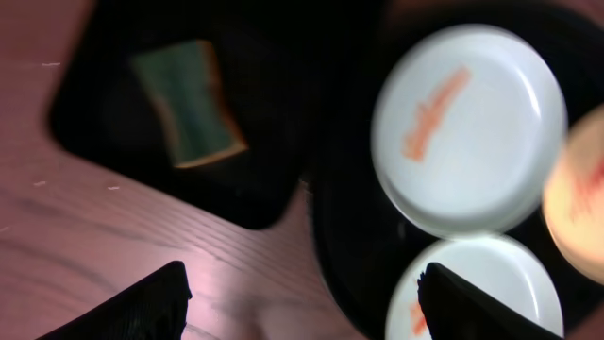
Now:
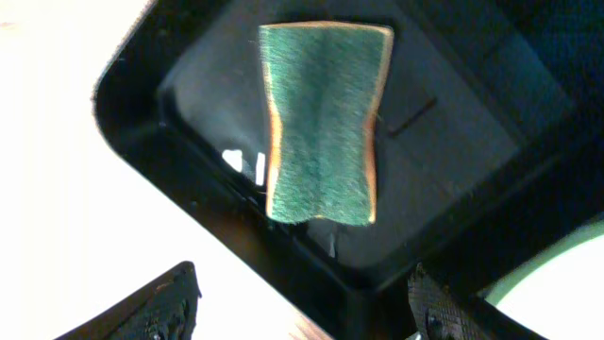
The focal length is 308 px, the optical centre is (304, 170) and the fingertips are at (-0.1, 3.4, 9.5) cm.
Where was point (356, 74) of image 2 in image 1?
[192, 67]
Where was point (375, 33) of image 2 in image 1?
[192, 44]
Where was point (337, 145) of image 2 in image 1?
[199, 109]
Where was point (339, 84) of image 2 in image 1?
[186, 75]
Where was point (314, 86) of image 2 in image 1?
[173, 81]
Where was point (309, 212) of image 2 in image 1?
[201, 156]
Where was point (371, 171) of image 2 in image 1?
[224, 117]
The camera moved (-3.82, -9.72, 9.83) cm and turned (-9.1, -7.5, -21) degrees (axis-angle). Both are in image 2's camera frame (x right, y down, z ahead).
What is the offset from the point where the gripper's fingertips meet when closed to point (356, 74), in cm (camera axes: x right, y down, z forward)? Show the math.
Same point in image 1: (192, 67)
Lens distortion: small
Without the rotation = (192, 67) rotated by (9.1, 7.5, 21) degrees = (283, -14)
Shift in y = -14 - 74 = -88 px
Pixels from centre = -14 - 170 = -184 px
Depth = (focal length · move down - pixels from centre · move ahead) / shift = (308 · (-9.72) - (-184) · 9.83) / (-88) = (-2993.76 - (-1808.72)) / (-88) = -1185.04 / (-88) = 13.5 cm
Right of the camera = (x - centre x) · depth / focal length = (356 - 304) · 13.5 / 308 = 2.3 cm
Down from the camera = (y - centre y) · depth / focal length = (74 - 170) · 13.5 / 308 = -4.2 cm
From the fingertips = (right, down, depth) - fingertips = (2.3, -4.2, 13.5) - (-0.1, 3.4, 9.5) = (2.4, -7.6, 4.0) cm
Between the fingers? no
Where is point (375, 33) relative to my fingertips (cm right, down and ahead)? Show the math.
Same point in image 1: (192, 44)
Lens distortion: small
Without the rotation = (192, 44) rotated by (9.1, 7.5, 21) degrees = (291, -39)
Shift in x = 291 - 375 = -84 px
Pixels from centre = 291 - 304 = -13 px
Depth = (focal length · move right - pixels from centre · move ahead) / shift = (308 · (-3.82) - (-13) · 9.83) / (-84) = (-1176.56 - (-127.79)) / (-84) = -1048.77 / (-84) = 12.5 cm
Right of the camera = (x - centre x) · depth / focal length = (375 - 304) · 12.5 / 308 = 2.9 cm
Down from the camera = (y - centre y) · depth / focal length = (33 - 170) · 12.5 / 308 = -5.6 cm
From the fingertips = (right, down, depth) - fingertips = (2.9, -5.6, 12.5) - (-0.1, 3.4, 9.5) = (3.0, -9.0, 3.0) cm
Between the fingers? no
